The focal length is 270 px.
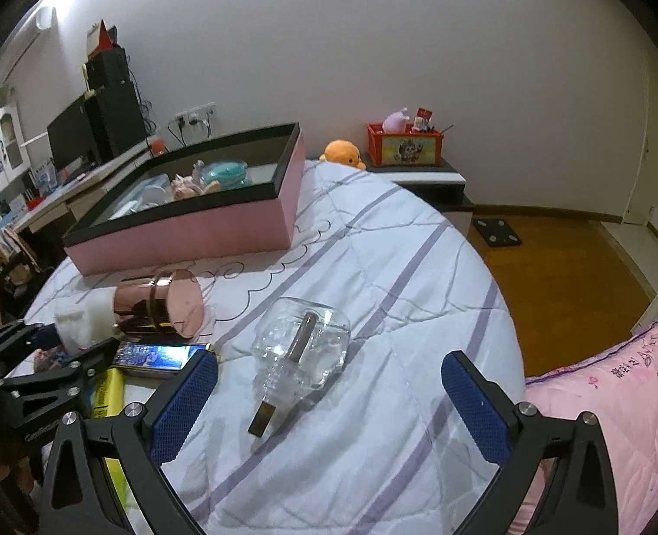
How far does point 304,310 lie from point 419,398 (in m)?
0.084

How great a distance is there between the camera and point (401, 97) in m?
1.080

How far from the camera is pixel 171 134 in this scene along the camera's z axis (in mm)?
1125

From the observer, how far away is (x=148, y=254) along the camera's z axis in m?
0.211

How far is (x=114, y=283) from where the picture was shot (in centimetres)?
20.6

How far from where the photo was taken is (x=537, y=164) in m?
1.248

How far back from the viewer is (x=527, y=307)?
0.949m

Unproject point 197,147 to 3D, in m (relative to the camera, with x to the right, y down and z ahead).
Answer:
(-0.209, -0.192, 0.361)

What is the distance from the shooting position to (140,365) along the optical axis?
12.6 centimetres

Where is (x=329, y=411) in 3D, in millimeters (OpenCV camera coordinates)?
(0, 67, 112)

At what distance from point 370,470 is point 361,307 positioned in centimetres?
9.3

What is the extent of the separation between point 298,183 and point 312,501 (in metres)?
0.270

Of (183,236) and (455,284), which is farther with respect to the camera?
(183,236)

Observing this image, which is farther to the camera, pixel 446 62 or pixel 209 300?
pixel 446 62

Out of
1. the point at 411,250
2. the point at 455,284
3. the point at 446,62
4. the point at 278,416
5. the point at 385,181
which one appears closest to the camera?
the point at 278,416

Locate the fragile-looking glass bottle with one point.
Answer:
(300, 355)

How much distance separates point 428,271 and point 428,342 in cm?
5.7

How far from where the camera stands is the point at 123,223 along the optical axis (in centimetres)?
18.9
